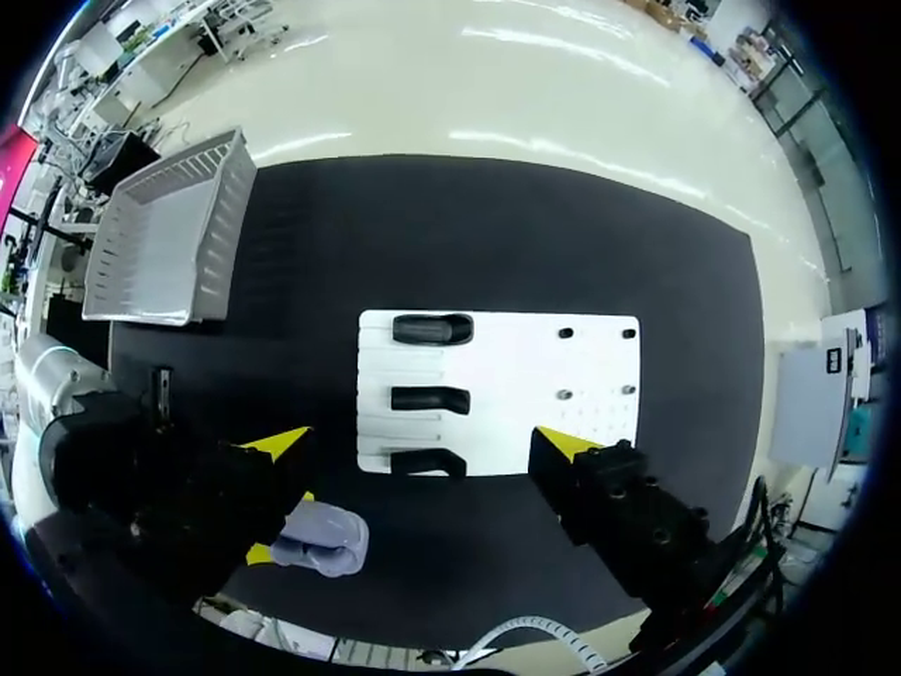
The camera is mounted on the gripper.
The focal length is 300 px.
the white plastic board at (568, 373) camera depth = 10.5 inches
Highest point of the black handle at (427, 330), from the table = 1.4 inches
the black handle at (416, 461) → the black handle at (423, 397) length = 2.2 inches
